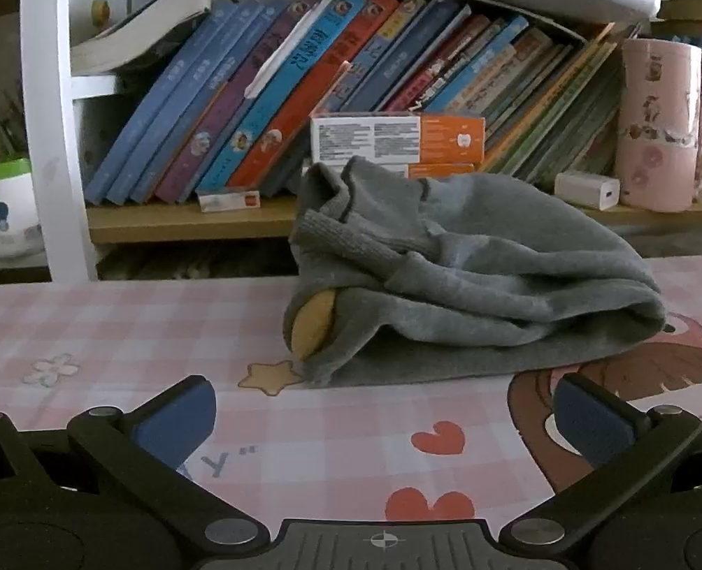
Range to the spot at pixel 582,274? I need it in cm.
27 cm, roughly.
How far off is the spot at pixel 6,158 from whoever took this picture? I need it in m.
About 0.47 m.
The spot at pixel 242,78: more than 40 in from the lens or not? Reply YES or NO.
NO.
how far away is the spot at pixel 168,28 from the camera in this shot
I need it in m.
Depth: 0.38 m.
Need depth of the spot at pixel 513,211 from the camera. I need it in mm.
About 339 mm.
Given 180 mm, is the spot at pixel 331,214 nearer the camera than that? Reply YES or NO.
NO.
